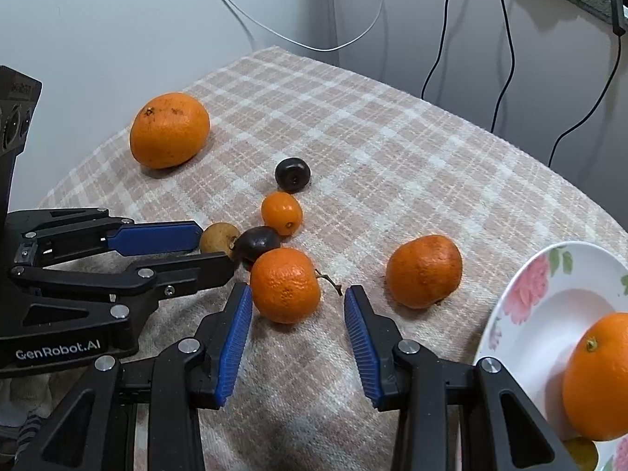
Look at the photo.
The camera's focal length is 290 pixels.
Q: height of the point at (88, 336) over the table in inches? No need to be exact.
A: roughly 3 inches
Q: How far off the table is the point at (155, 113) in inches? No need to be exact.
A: roughly 2 inches
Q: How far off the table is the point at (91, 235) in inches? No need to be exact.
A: roughly 2 inches
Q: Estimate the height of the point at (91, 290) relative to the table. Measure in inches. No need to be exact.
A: roughly 3 inches
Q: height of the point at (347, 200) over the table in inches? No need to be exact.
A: roughly 0 inches
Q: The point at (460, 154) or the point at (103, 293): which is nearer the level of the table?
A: the point at (460, 154)
